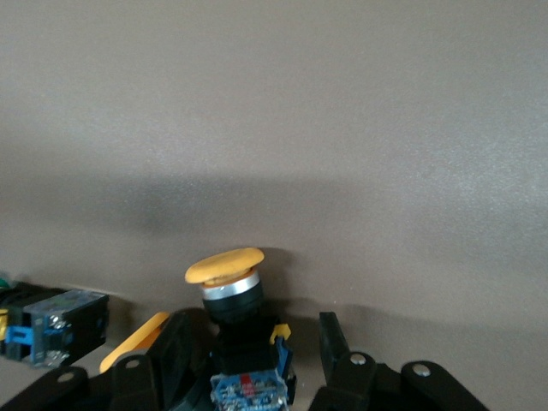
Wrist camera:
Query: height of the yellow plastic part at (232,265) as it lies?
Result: 1.2 in.
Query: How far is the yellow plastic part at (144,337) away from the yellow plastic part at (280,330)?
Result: 2.5 in.
